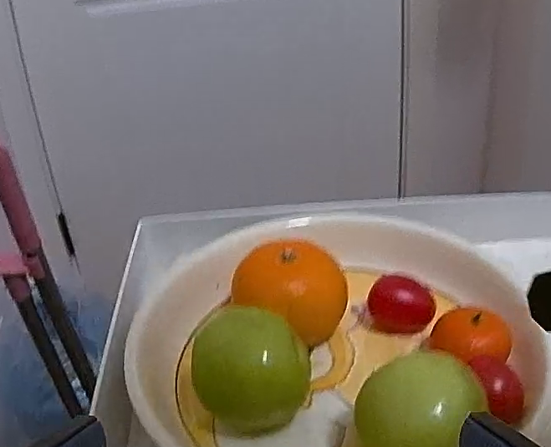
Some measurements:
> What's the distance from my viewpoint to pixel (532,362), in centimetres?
27.1 centimetres
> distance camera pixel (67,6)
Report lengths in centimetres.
112.4 centimetres
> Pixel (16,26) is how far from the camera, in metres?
1.134 metres
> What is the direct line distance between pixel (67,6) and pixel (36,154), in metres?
0.335 metres
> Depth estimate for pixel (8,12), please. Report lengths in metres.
1.111 metres
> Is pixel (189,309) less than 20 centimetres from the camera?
no
